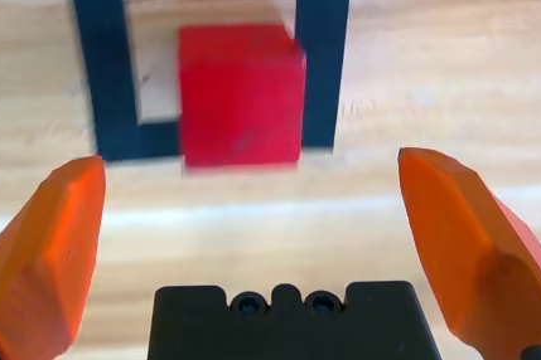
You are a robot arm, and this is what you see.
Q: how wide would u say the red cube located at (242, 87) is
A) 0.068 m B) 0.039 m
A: B
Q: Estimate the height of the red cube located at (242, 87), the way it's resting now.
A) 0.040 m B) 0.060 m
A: A
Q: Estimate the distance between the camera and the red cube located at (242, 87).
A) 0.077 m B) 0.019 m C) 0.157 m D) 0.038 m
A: C
